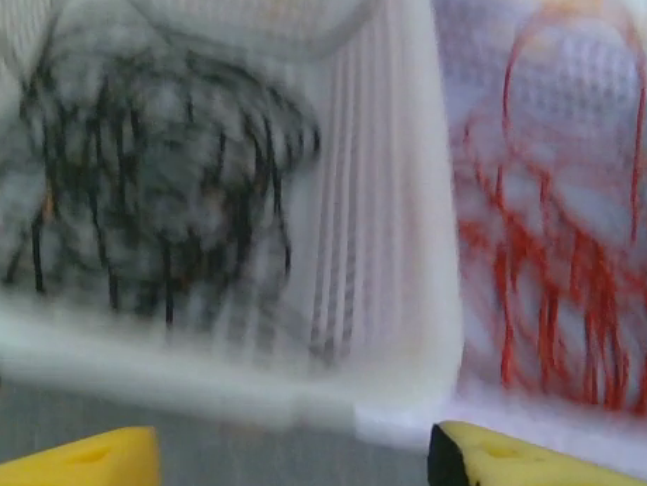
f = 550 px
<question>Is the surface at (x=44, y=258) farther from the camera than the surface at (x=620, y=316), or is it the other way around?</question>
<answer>surface at (x=620, y=316)</answer>
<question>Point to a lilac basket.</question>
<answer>(x=471, y=64)</answer>
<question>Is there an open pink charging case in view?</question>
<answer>no</answer>
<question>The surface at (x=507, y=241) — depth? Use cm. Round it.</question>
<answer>39</answer>
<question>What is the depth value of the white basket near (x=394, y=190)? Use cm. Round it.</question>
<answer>27</answer>
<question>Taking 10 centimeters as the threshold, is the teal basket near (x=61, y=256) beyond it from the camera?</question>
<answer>not in the image</answer>
